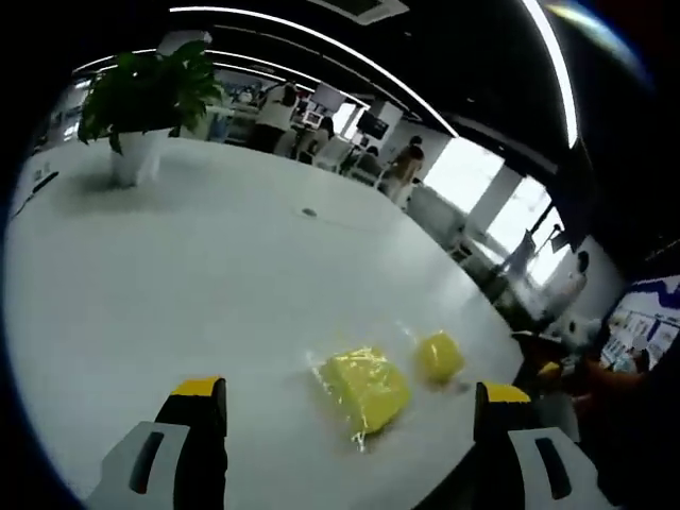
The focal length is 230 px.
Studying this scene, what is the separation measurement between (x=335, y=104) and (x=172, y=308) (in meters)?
3.409

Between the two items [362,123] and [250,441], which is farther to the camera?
[362,123]

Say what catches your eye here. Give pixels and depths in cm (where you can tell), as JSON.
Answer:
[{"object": "potted plant", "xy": [143, 101]}, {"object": "larger block", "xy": [366, 388], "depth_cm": 20.3}, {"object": "large white table", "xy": [158, 287], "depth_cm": 19.2}, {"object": "smaller block", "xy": [439, 355], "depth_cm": 30.3}]

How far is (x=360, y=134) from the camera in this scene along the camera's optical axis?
3106 millimetres

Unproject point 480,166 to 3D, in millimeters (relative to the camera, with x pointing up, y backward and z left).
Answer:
(2463, -4040, -2913)

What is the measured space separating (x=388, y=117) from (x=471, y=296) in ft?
19.858

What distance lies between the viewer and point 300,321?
0.279 meters

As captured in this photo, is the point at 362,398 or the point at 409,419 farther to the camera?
the point at 409,419

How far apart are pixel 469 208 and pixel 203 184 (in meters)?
5.039

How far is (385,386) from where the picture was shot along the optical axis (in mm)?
216

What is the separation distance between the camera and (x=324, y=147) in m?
2.266

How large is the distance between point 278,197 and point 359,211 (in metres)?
0.305

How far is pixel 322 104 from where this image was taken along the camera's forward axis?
2.433 m

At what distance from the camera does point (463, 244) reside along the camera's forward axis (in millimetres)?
2230

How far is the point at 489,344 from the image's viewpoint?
19.87 inches

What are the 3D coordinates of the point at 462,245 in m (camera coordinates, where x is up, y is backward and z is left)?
(0.323, -2.253, -1.220)

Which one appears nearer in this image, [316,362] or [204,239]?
[316,362]

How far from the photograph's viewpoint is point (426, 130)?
4930 millimetres
